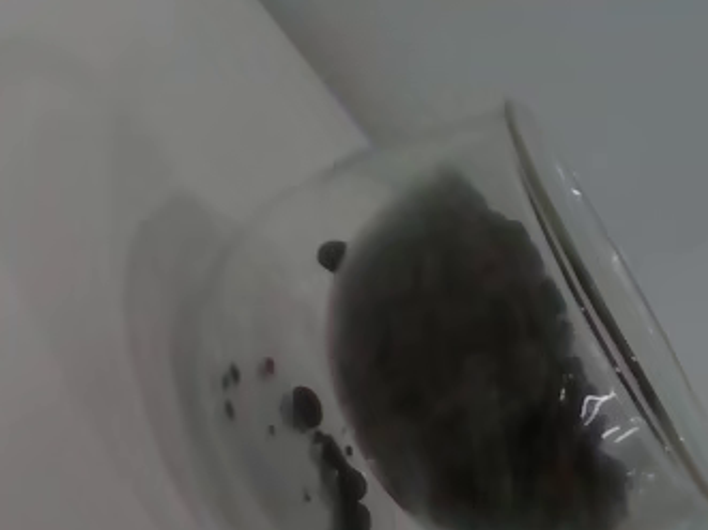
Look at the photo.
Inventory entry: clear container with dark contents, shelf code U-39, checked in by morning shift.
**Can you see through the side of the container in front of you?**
Yes, its side is see-through.

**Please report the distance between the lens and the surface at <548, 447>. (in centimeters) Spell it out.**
Twenty-one centimetres

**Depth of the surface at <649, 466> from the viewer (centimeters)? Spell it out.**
Twenty-one centimetres

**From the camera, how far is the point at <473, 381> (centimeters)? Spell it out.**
Twenty-one centimetres

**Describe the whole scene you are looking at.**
A clear, rounded container appears tilted in the view, with a large dark, lumpy mass inside it and several smaller dark blobs nearby. It is set against a plain pale surface and a greyish background. The image is dim and somewhat blurry.

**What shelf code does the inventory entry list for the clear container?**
U-39

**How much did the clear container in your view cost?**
I can't tell its price from the photo.

